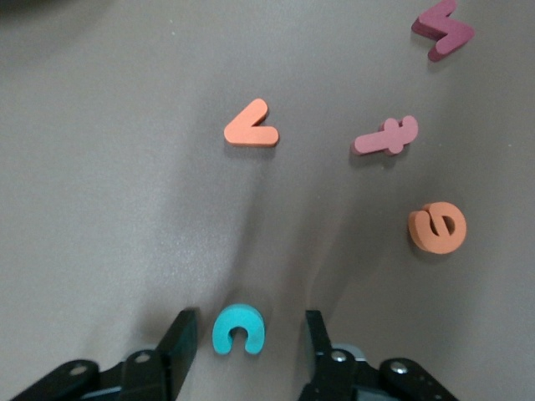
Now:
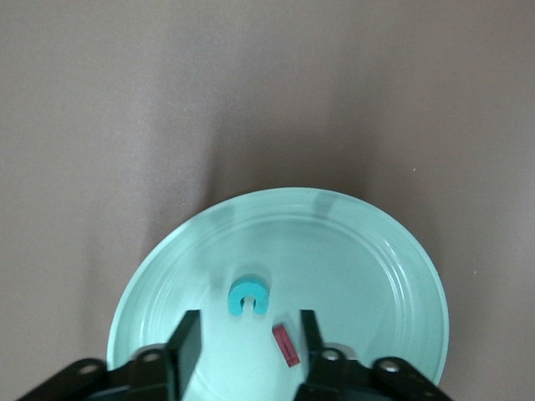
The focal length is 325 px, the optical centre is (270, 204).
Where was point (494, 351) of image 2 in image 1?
out of view
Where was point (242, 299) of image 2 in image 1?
moved
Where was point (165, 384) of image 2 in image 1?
on the gripper
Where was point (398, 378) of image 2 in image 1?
on the gripper
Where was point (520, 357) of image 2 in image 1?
out of view
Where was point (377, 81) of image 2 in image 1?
out of view
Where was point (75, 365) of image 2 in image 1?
on the gripper
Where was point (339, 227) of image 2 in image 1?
out of view
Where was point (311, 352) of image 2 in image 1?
on the gripper
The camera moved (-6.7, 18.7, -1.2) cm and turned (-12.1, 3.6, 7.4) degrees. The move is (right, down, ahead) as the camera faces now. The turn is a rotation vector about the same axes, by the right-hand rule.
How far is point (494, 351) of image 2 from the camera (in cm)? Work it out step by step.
Same point in image 1: out of view, so can't triangulate
Depth by eye ≈ 23.1 cm
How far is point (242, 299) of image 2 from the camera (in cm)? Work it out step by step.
Same point in image 1: it moved, so can't triangulate
Depth by eye ≈ 19.2 cm
